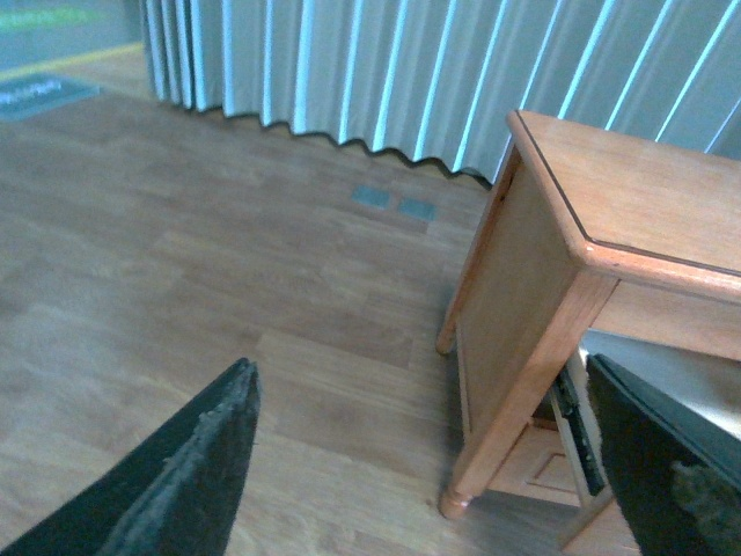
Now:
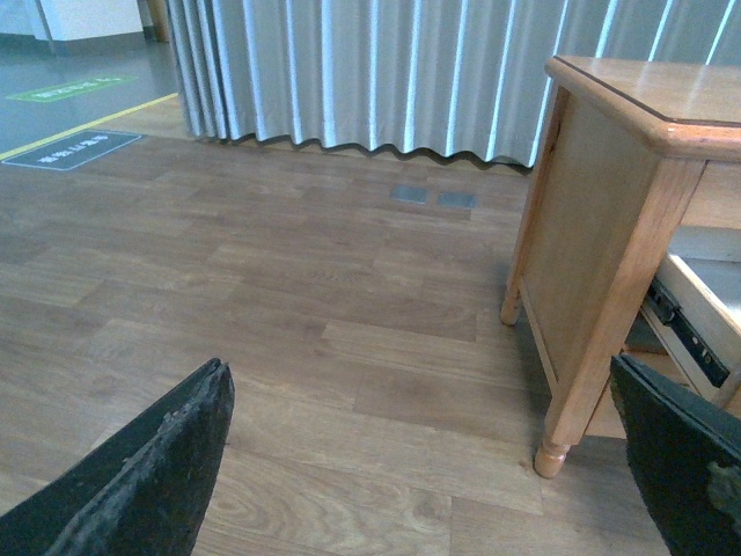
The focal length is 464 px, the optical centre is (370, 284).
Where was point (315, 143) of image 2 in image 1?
[284, 126]
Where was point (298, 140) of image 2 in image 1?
[266, 121]
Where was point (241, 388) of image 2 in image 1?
[163, 396]
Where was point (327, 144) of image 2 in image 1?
[295, 129]
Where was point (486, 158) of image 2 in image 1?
[453, 168]
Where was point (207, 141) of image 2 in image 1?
[171, 108]
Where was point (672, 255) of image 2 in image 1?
[581, 352]
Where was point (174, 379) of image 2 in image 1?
[95, 380]
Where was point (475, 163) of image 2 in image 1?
[442, 171]
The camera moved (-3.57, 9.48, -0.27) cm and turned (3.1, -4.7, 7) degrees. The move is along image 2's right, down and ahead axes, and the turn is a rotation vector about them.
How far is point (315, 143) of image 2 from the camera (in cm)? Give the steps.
In image 1: (284, 126)
Lens distortion: small
Without the rotation = (284, 126) rotated by (-3.1, 4.7, -7) degrees = (307, 164)
Disparity in y = 164 − 143 = 21 px
Pixels from centre = 164 − 284 = -120 px
Depth = (focal length × move down − pixels from centre × move ahead) / disparity = (464 × 9.48 − (-120) × (-0.27)) / 21 = (4398.72 − 32.4) / 21 = 4366.32 / 21 = 207.9 cm
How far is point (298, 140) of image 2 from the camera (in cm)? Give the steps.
In image 1: (266, 121)
Lens distortion: small
Without the rotation = (266, 121) rotated by (-3.1, 4.7, -7) degrees = (290, 162)
Disparity in y = 162 − 140 = 22 px
Pixels from centre = 162 − 284 = -122 px
Depth = (focal length × move down − pixels from centre × move ahead) / disparity = (464 × 9.48 − (-122) × (-0.27)) / 22 = (4398.72 − 32.94) / 22 = 4365.78 / 22 = 198.4 cm
